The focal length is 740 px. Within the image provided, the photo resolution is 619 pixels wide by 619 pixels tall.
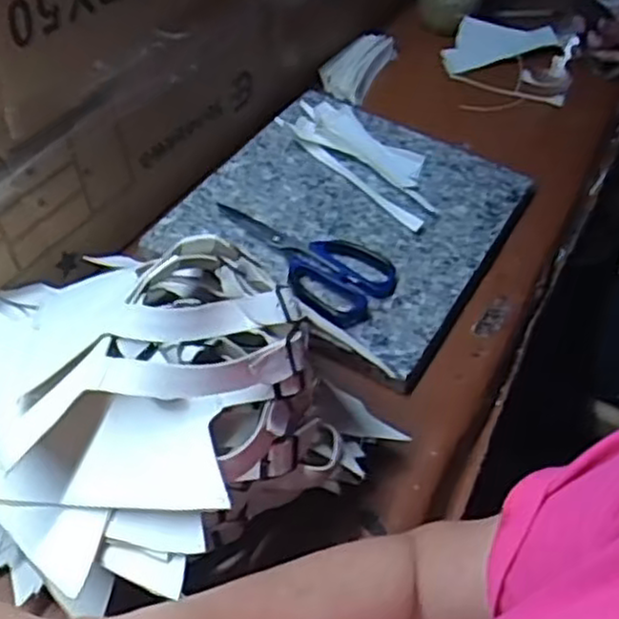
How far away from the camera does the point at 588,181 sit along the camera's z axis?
824 mm

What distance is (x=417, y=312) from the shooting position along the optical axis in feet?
2.074

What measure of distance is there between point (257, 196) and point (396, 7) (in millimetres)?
409

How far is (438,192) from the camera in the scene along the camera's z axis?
0.741 meters

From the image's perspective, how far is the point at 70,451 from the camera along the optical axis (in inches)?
16.37

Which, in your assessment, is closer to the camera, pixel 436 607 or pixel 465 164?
pixel 436 607

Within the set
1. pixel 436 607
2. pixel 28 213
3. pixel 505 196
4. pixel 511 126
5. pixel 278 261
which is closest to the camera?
pixel 436 607

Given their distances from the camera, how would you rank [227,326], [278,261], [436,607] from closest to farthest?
[436,607], [227,326], [278,261]

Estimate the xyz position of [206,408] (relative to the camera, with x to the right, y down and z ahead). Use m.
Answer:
(-0.056, 0.054, 0.401)

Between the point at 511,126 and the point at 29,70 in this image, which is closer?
the point at 29,70

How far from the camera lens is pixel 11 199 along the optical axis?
543 mm

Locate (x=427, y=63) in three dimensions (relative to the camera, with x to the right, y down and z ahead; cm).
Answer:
(15.2, -31.6, 95.6)

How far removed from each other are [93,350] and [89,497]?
0.080 meters

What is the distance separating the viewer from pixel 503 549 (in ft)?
1.045

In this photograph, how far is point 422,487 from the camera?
1.794 ft

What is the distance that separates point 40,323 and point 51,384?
0.332ft

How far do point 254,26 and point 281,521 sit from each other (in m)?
0.469

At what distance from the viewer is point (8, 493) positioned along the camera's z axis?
1.350 feet

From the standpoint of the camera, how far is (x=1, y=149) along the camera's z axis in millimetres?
513

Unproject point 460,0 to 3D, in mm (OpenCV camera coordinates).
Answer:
(196, -402, 970)

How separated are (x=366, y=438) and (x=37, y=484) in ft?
0.737

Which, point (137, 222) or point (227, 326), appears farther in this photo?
point (137, 222)

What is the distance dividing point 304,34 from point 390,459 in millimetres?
536
